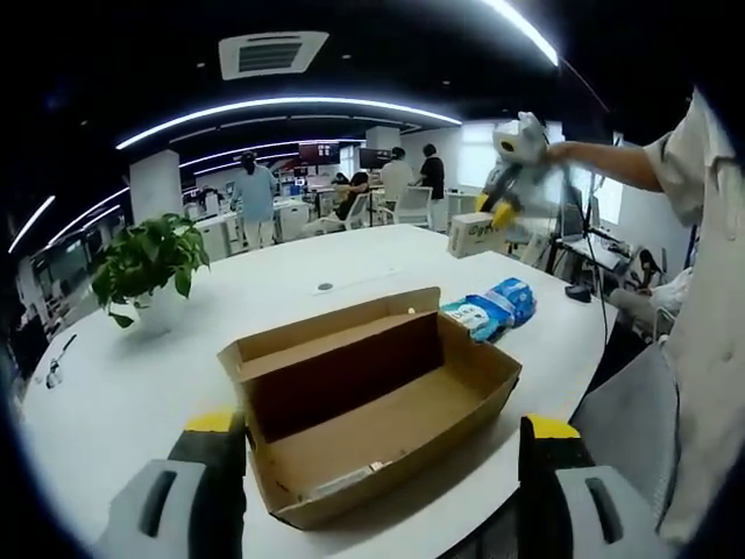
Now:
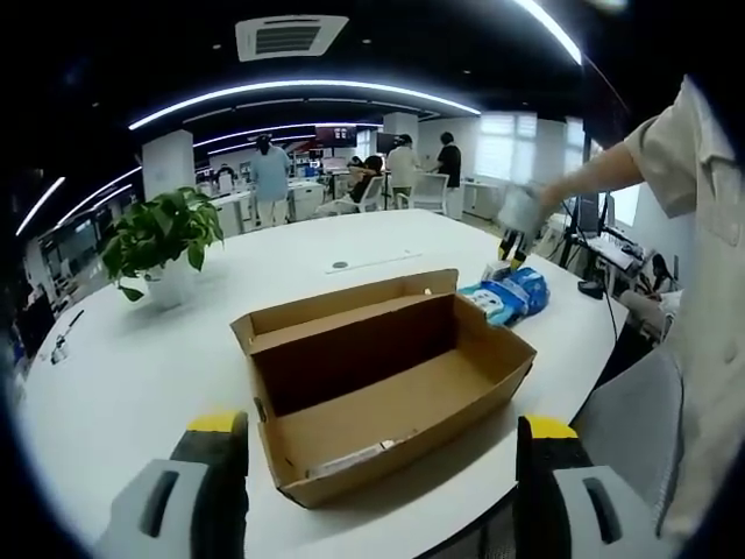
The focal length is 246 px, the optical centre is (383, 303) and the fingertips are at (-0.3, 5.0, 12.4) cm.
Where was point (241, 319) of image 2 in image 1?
[228, 348]
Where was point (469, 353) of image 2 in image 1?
[456, 369]
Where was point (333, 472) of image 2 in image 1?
[323, 496]
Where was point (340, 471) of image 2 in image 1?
[330, 494]
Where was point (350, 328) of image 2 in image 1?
[336, 353]
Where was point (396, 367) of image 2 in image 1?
[384, 387]
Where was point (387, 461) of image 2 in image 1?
[377, 483]
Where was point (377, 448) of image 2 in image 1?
[366, 470]
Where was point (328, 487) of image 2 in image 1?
[321, 509]
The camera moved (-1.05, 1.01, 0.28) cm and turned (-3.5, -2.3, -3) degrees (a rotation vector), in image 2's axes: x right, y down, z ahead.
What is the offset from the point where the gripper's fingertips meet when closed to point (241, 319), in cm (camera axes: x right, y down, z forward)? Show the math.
Match in image 1: (228, 348)
Lens distortion: too large to triangulate
Depth ≈ 28.2 cm
Right of the camera ≈ -18.6 cm
Down from the camera ≈ 2.0 cm
Offset = (right, down, depth) - fingertips = (-18.6, 2.0, 28.2) - (-0.3, 5.0, 12.4) = (-18.3, -3.0, 15.8) cm
Between the fingers? no
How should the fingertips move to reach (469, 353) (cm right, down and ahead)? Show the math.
Match in image 1: (456, 369)
Lens distortion: small
With the camera's turn undone = (456, 369) rotated by (3.5, 2.3, 3) degrees = (463, 358)
Parallax in x = 463 - 469 = -6 px, too small to triangulate
Depth ≈ 34.8 cm
Right of the camera ≈ 12.9 cm
Down from the camera ≈ 7.4 cm
Offset = (right, down, depth) - fingertips = (12.9, 7.4, 34.8) - (-0.3, 5.0, 12.4) = (13.2, 2.4, 22.4) cm
Between the fingers? no
